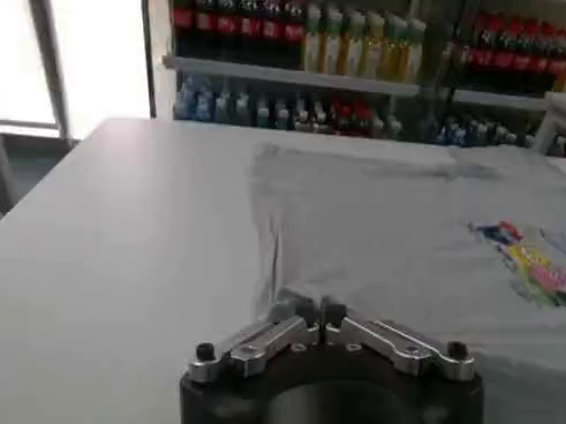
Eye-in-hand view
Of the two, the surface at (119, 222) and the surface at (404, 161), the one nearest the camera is the surface at (119, 222).
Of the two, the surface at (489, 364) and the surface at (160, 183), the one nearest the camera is the surface at (489, 364).
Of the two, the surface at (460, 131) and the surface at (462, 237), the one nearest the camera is the surface at (462, 237).
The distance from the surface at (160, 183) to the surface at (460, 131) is 1323 mm.
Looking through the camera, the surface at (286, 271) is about 355 mm away.
